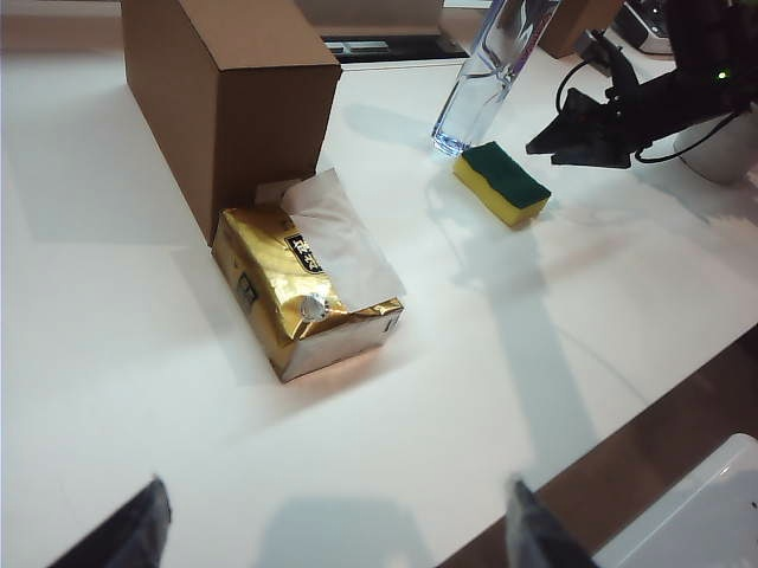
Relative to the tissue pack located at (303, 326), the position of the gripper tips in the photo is lower.
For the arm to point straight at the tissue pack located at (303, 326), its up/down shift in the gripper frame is 131 millimetres down.
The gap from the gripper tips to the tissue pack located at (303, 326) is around 292 millimetres.
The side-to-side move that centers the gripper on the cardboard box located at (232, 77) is 95 millimetres left.
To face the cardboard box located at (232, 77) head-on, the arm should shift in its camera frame up.
